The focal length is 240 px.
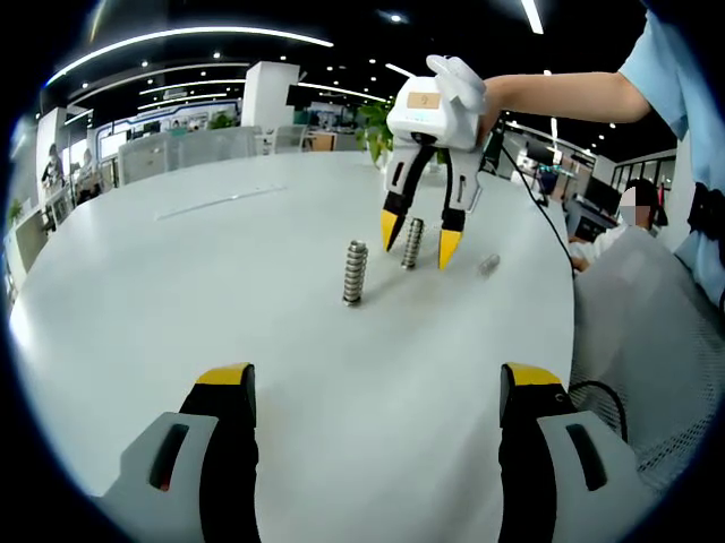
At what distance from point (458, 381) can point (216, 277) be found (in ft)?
0.78

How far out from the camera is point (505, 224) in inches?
19.81

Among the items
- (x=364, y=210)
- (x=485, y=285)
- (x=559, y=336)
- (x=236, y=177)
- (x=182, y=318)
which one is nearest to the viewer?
(x=182, y=318)

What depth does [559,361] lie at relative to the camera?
0.17 meters

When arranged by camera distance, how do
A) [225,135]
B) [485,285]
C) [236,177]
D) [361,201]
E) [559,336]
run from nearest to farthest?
[559,336]
[485,285]
[361,201]
[236,177]
[225,135]

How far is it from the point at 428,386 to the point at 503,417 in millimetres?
76

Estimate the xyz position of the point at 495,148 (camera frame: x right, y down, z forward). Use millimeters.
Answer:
(1004, -941, 1602)

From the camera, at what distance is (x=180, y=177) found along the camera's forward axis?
1.883ft

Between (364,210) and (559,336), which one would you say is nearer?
(559,336)

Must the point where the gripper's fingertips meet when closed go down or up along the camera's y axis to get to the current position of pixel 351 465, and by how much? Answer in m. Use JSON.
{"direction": "down", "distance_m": 0.050}

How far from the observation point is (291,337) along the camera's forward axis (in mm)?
167

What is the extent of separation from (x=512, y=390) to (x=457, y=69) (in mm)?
192

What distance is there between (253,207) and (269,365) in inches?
12.64

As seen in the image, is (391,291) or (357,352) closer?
(357,352)

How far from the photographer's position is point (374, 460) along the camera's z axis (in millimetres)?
98

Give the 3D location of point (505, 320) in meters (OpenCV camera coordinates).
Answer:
(0.136, 0.058, 0.213)

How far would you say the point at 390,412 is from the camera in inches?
5.01

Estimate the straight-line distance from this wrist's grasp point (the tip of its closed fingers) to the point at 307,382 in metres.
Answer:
0.05

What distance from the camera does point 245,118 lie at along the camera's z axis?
3.91 metres

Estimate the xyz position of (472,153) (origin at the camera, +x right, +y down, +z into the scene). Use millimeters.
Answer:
(93, -102, 190)

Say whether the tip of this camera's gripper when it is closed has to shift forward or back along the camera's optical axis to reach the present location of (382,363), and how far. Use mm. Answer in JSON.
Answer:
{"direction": "forward", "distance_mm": 44}

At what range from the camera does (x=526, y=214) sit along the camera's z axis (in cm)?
66.4

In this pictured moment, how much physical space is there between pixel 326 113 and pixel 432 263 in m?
6.44

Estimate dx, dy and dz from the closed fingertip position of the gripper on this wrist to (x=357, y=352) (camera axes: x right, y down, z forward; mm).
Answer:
(-14, 6, 50)

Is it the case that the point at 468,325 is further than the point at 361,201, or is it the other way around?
the point at 361,201

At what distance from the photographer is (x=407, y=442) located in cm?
11.0

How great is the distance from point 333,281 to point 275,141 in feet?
10.02
